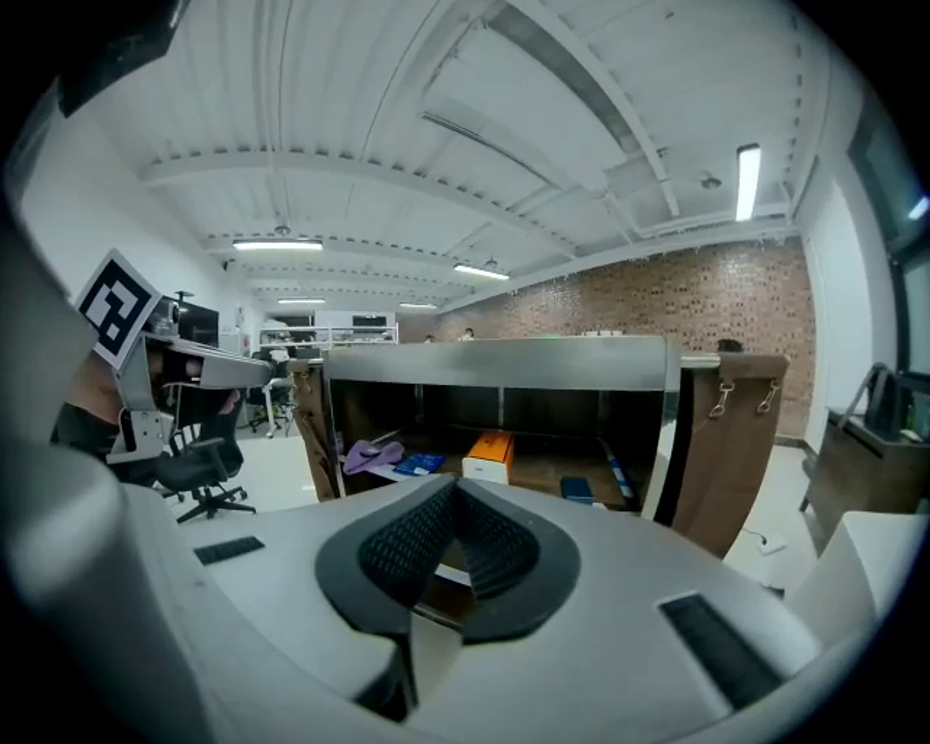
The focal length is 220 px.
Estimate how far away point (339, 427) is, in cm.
56.2
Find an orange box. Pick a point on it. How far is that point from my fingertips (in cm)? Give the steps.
Where the fingertips would meet: at (448, 471), depth ≈ 10.7 cm
Orange box: at (493, 455), depth ≈ 43.9 cm
Ahead = object depth − fingertip depth = 43.9 − 10.7 = 33.2 cm
Right of the fingertips ≈ 7.3 cm
Down from the fingertips ≈ 13.0 cm
Distance = √(ahead² + right² + down²) = √(33.2² + 7.3² + 13.0²) = 36.4 cm
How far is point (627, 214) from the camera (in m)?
1.882
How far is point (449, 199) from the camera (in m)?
2.013
